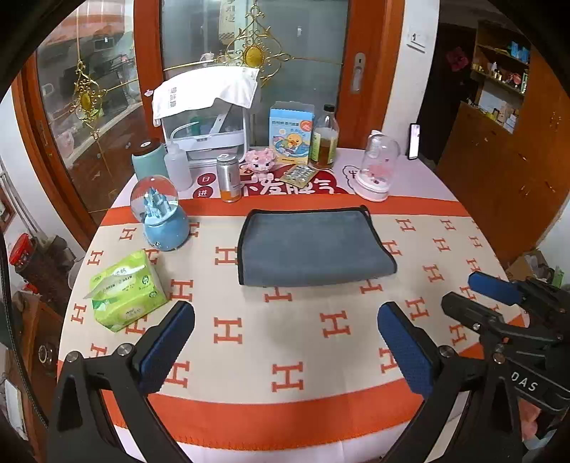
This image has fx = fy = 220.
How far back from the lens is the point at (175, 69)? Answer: about 486 millimeters
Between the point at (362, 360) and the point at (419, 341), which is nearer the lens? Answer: the point at (419, 341)
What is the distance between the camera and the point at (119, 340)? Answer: about 279 millimeters
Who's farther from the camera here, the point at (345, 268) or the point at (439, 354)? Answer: the point at (345, 268)
